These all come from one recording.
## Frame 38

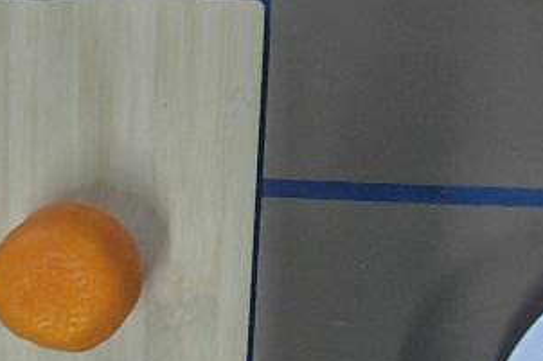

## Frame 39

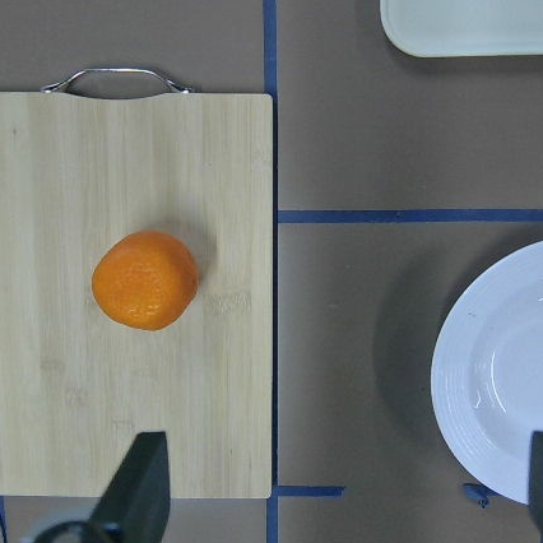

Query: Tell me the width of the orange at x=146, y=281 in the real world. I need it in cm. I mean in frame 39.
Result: 7.7
